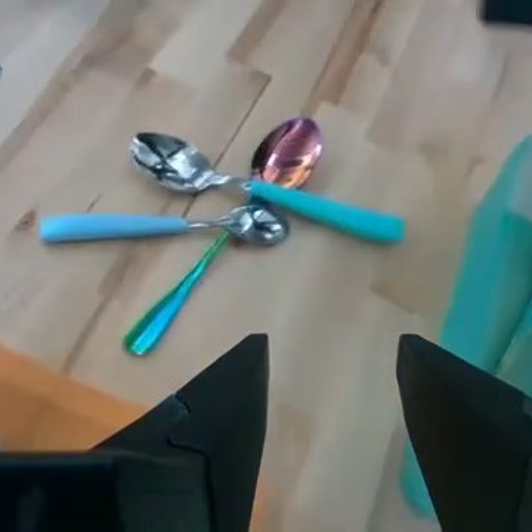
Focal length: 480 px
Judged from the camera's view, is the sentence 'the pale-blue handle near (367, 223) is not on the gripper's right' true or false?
false
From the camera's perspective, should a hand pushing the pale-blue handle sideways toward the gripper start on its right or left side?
right
